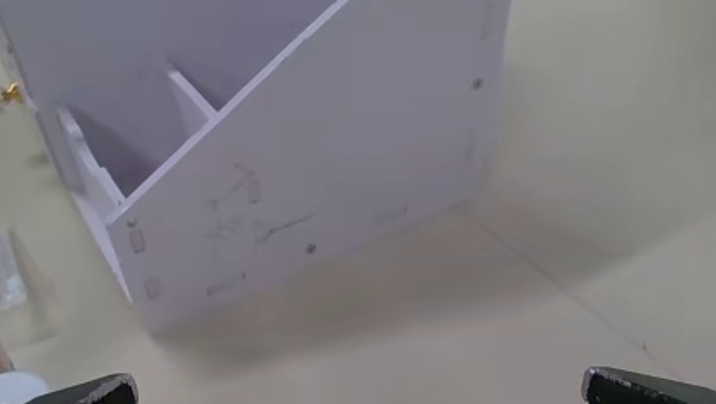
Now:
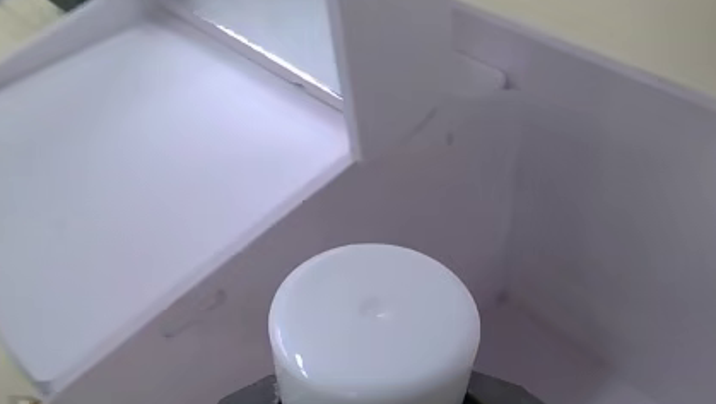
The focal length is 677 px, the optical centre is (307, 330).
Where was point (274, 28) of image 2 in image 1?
out of view
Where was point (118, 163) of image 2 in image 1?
out of view
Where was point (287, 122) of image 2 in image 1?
out of view
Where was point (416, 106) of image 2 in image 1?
out of view
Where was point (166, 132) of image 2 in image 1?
out of view
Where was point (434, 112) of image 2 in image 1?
out of view
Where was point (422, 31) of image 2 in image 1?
out of view
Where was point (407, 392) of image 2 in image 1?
out of view
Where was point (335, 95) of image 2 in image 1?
out of view
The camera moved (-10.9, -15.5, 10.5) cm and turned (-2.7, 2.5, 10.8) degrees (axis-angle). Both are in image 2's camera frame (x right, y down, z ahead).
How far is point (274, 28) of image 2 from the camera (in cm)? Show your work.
In image 1: out of view, so can't triangulate
Depth by eye ≈ 26.4 cm
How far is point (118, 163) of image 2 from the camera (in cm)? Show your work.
In image 1: out of view, so can't triangulate
Depth by eye ≈ 23.6 cm
